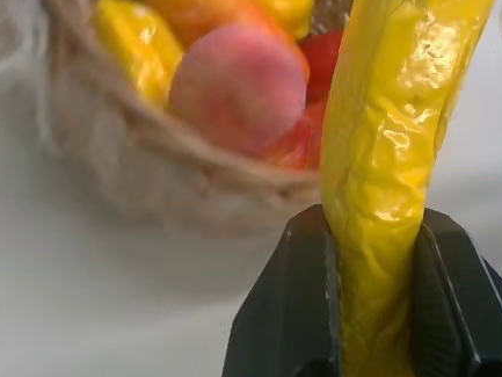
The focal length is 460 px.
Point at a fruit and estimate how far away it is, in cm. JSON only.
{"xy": [238, 84], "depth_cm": 19.4}
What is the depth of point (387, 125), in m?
0.07
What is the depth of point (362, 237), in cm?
7.5
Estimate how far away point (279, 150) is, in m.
0.21
